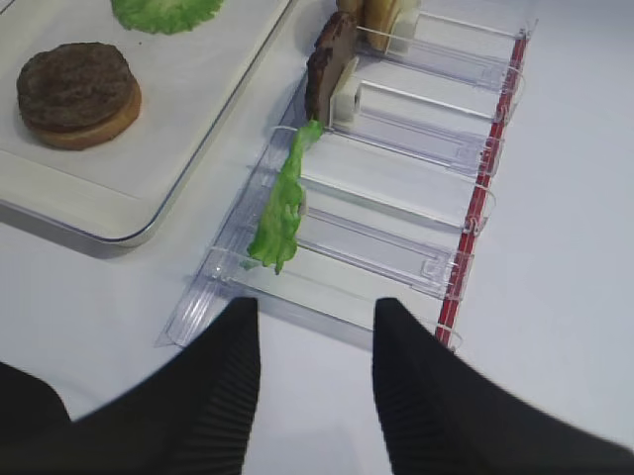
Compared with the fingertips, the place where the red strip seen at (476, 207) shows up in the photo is higher.
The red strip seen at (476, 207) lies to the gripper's right.
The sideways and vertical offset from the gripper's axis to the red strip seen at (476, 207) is 0.13 m to the right and 0.06 m down.
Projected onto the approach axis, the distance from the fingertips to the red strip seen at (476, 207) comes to 0.26 m.
